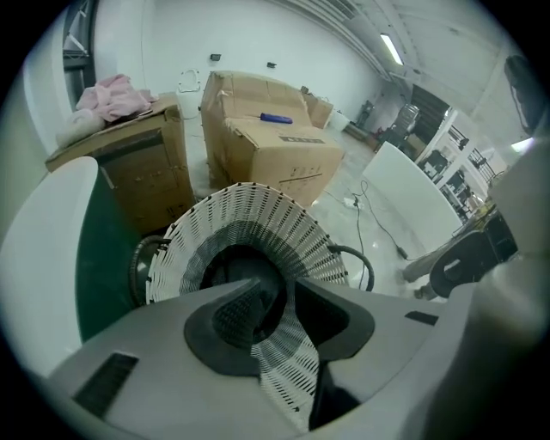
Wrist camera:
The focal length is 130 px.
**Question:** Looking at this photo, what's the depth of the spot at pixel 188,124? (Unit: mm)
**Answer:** The spot at pixel 188,124 sits about 1486 mm away.

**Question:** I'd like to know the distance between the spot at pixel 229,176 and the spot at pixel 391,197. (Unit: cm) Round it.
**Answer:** approx 199 cm

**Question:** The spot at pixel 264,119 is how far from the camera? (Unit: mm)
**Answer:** Roughly 543 mm.

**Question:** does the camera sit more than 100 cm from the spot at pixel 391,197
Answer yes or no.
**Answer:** Yes.

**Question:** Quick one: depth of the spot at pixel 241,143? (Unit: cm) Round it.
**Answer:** That's 40 cm.

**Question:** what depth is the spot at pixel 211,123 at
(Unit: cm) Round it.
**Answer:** Looks like 58 cm.

